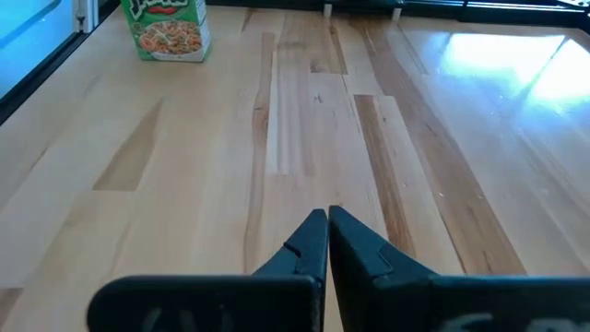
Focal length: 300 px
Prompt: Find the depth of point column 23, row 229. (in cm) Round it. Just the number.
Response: 19

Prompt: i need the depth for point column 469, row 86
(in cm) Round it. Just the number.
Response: 35

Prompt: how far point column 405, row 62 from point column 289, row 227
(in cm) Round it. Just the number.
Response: 28

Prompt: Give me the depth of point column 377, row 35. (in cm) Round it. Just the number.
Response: 42

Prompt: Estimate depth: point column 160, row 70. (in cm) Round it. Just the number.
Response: 33

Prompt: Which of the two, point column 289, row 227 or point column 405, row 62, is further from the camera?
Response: point column 405, row 62

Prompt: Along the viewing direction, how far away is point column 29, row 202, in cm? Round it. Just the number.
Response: 21

